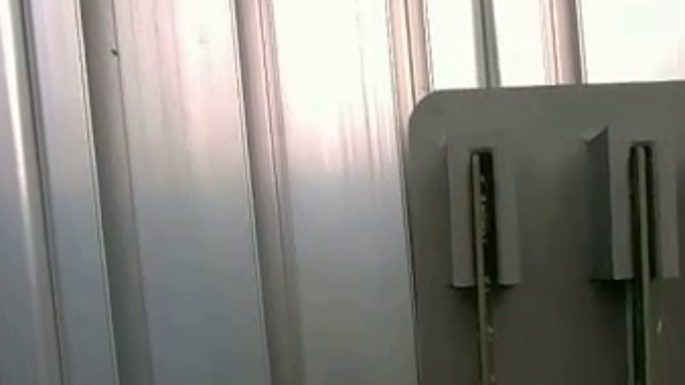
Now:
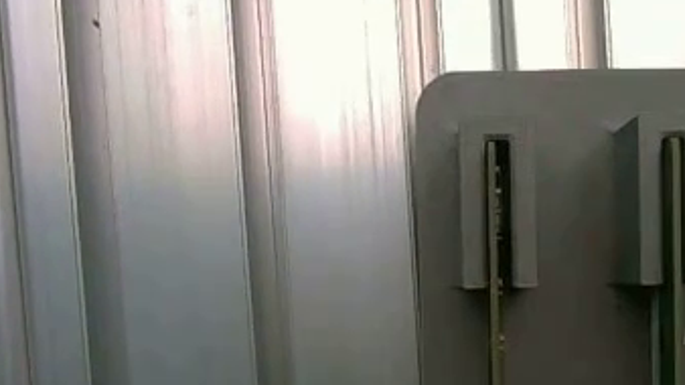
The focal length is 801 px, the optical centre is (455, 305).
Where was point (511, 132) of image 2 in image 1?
[494, 145]
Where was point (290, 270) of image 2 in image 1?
[297, 274]
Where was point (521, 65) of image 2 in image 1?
[503, 79]
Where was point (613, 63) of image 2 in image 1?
[586, 76]
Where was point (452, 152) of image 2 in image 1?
[441, 164]
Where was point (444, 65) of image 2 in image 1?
[433, 82]
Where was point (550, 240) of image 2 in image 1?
[533, 240]
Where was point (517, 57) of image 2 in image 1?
[500, 74]
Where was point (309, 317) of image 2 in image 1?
[315, 316]
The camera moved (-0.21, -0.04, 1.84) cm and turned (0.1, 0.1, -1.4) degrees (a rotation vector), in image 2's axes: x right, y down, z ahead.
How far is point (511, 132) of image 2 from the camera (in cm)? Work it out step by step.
Same point in image 1: (494, 145)
Lens distortion: small
Corrected for the turn = (494, 145) rotated by (-0.1, -0.1, 1.4) degrees = (496, 147)
Parallax in x = 496 - 511 = -15 px
Pixels from centre = 496 - 455 = 41 px
Depth = (focal length × move right - pixels from centre × move ahead) / parallax = (801 × (-0.21) - 41 × 1.84) / (-15) = (-168.21 - 75.44) / (-15) = -243.65 / (-15) = 16.2 cm
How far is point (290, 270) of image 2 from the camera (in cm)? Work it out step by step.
Same point in image 1: (297, 274)
Lens distortion: small
Corrected for the turn = (297, 274) rotated by (-0.1, -0.1, 1.4) degrees = (296, 272)
Parallax in x = 296 - 290 = 6 px, too small to triangulate
Depth ≈ 19.0 cm
